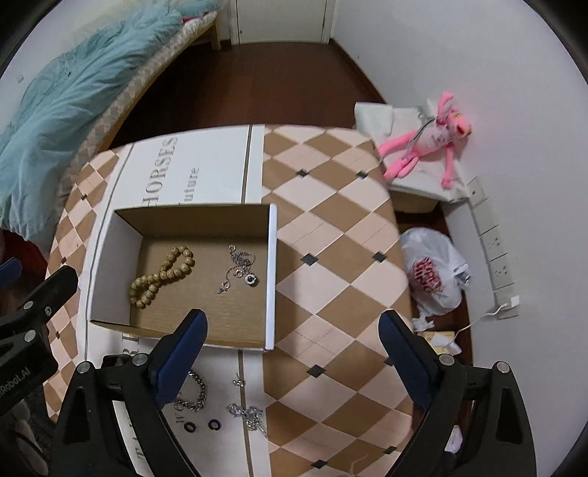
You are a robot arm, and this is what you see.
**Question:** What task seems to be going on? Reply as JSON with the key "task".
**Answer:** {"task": "sorting jewellery into an open box"}

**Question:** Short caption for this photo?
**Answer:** Robot gripper above a table with jewellery

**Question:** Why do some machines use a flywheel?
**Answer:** A flywheel stores rotational energy and helps keep a machine's speed steady.

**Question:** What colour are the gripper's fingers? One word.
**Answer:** Black

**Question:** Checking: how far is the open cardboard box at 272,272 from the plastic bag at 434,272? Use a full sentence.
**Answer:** The distance from the open cardboard box at 272,272 to the plastic bag at 434,272 is 527 mm.

